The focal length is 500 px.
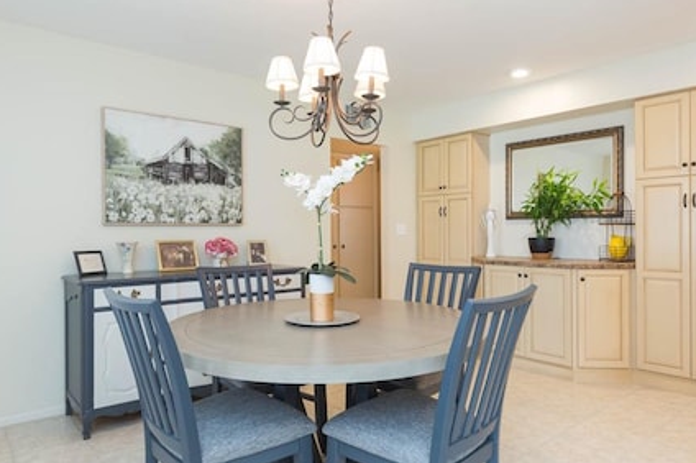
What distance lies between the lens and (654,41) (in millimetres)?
3344

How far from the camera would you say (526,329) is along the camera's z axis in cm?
421

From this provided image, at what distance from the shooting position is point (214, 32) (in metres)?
3.05

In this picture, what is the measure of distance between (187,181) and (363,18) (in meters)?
1.68

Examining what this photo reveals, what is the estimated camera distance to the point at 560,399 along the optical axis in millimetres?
3416

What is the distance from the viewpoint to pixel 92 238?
10.5ft

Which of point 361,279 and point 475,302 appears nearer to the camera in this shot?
point 475,302

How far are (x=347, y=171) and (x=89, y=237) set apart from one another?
207 centimetres

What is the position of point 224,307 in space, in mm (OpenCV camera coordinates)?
(-605, 372, 2426)

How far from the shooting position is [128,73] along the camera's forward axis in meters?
3.35

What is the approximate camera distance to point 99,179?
10.6 ft

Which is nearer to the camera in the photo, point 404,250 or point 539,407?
point 539,407

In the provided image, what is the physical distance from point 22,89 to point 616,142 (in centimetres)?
426

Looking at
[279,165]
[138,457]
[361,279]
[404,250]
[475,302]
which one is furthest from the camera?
[361,279]

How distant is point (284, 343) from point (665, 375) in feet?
10.4

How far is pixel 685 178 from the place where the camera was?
348cm

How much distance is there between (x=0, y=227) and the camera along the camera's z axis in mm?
2862

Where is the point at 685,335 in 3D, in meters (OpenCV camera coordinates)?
(2.29, 0.71, 3.48)

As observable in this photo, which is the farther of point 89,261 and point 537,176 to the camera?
point 537,176

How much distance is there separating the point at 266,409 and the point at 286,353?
36cm

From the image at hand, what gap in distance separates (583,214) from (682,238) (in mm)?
860

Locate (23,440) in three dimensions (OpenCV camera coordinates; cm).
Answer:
(-176, 113, 266)

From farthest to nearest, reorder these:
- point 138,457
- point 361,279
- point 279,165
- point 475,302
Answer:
point 361,279 > point 279,165 > point 138,457 > point 475,302
